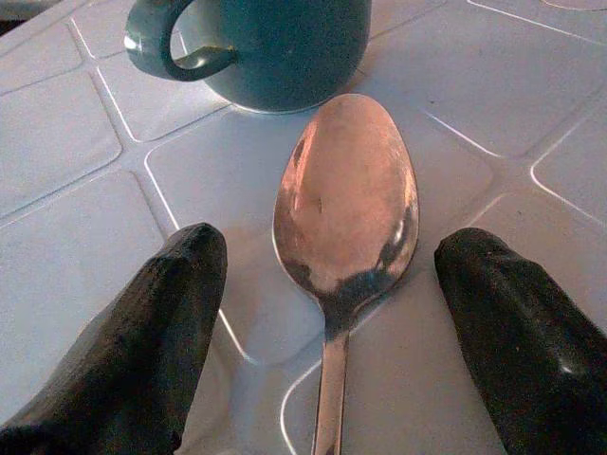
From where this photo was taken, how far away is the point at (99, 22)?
It's roughly 24.0 centimetres from the lens.

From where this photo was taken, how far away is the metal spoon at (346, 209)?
It's roughly 11.1 centimetres from the lens.

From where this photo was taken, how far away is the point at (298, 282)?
It's roughly 10.5 centimetres from the lens.

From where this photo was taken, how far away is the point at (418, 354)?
It's roughly 9.3 centimetres from the lens.

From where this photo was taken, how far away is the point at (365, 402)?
It's roughly 8.7 centimetres from the lens.

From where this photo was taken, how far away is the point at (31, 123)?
It's roughly 17.3 centimetres from the lens.

